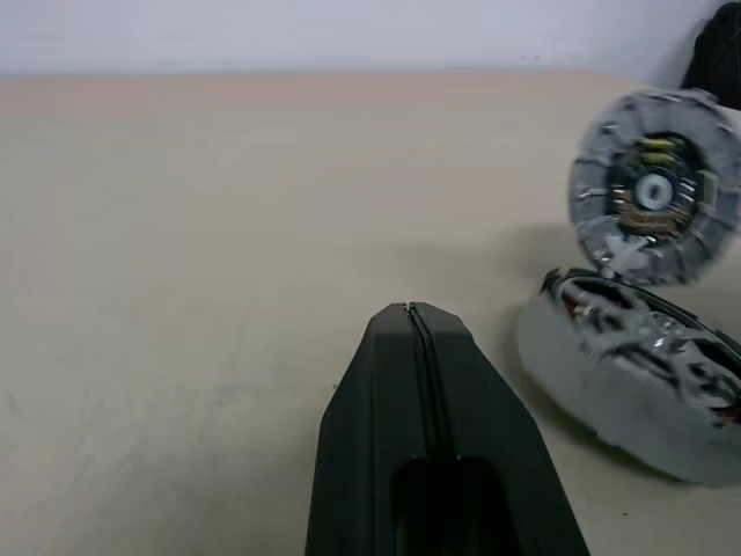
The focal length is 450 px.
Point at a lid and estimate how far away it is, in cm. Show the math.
Pixel: (654, 184)
Endpoints: (655, 90), (655, 284)
Size in pixels = 284 - 90 = 194 px
True size ≈ 7.2 cm
Depth = focal length * true size / size in pixels = 450 * 7.2 / 194 = 16.7 cm
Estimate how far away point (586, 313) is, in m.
0.148
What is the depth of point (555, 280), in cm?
16.4
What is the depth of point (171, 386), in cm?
16.8
